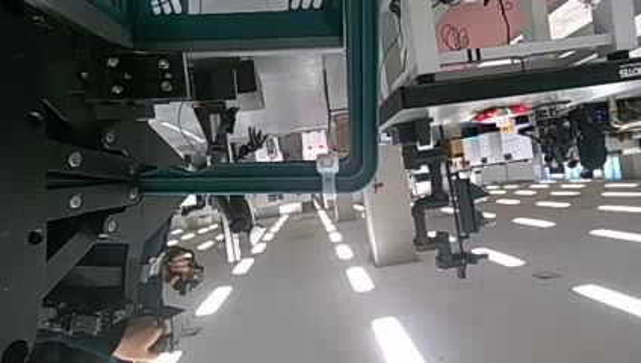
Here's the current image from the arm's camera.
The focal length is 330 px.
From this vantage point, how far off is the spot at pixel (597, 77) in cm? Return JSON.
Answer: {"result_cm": 139}
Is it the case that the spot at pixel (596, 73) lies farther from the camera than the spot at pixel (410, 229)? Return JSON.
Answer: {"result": false}
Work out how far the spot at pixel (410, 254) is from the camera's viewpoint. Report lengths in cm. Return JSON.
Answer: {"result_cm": 565}
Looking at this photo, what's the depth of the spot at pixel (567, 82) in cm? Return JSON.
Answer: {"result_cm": 138}
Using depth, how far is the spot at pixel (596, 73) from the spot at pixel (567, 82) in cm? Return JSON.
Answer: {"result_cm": 13}
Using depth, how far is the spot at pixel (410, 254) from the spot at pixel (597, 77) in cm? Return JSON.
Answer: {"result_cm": 459}
